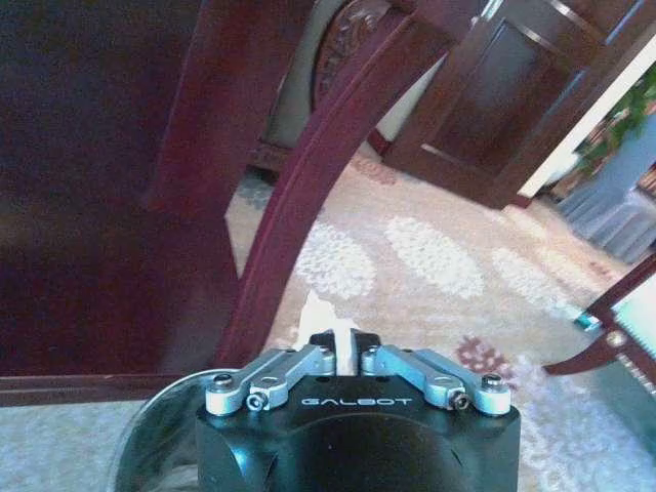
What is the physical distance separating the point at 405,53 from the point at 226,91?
0.467 m

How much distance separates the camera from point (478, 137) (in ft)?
6.720

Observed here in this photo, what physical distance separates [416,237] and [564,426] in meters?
0.793

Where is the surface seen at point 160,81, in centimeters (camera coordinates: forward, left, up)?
(70.8, 29.2, 29.8)

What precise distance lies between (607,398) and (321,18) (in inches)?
59.45

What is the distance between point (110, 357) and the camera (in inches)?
24.11

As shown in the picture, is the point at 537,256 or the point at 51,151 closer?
the point at 51,151

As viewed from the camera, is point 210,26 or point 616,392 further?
point 616,392

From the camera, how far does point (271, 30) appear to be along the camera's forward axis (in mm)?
714

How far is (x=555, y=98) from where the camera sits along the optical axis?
1.962 meters

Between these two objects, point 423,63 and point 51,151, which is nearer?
point 423,63

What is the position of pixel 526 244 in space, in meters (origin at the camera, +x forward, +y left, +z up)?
(2.180, -1.102, 0.022)

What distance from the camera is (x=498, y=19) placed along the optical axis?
1.694 metres

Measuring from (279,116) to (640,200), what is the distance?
2751 millimetres

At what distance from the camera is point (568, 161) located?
286.0 centimetres

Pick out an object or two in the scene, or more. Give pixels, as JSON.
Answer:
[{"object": "white paper wad", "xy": [313, 311]}]

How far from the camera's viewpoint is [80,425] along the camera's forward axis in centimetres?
58.7

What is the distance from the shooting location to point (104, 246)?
74.9cm
